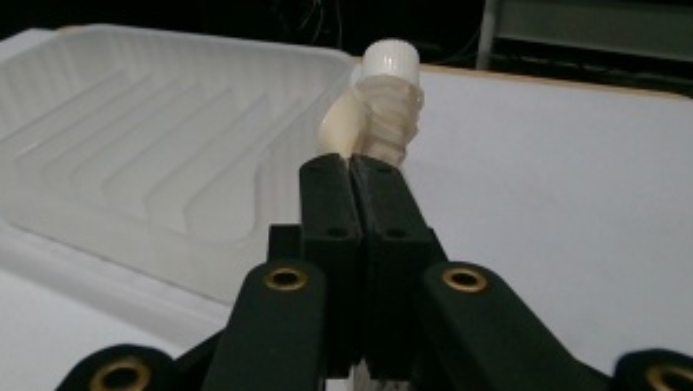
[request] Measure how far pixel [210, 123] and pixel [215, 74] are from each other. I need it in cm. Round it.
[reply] 4 cm
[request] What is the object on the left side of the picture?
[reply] A translucent plastic tray
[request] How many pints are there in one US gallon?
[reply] Eight pints
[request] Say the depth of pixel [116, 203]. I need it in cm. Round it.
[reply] 26 cm
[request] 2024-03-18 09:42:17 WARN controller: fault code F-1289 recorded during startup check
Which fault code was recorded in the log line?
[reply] F-1289
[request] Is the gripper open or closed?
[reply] Closed
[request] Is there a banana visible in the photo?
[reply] No
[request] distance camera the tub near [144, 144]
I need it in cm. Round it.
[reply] 30 cm
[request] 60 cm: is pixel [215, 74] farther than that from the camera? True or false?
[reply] False
